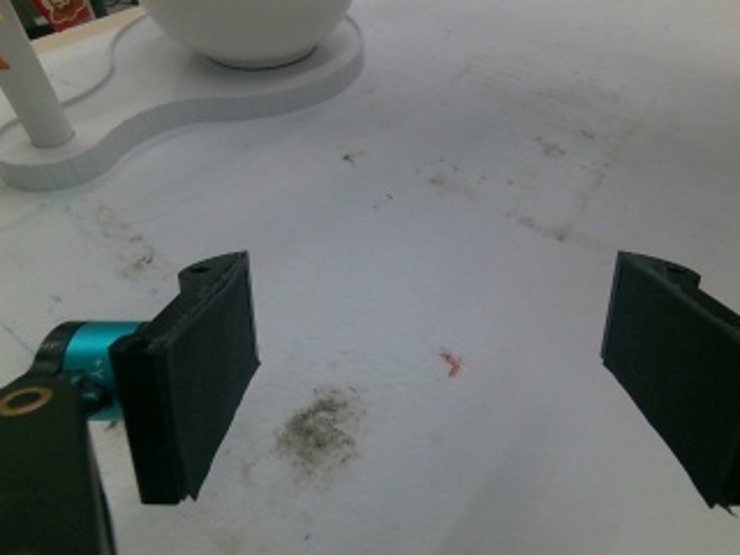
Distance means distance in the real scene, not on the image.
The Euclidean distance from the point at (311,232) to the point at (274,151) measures 7.0 cm.
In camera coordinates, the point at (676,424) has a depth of 8.2 cm.
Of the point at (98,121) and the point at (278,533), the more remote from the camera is the point at (98,121).
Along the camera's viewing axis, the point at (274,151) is 27.9 cm out.
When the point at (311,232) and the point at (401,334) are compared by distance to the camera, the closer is the point at (401,334).
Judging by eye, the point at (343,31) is 35.8 cm from the camera.
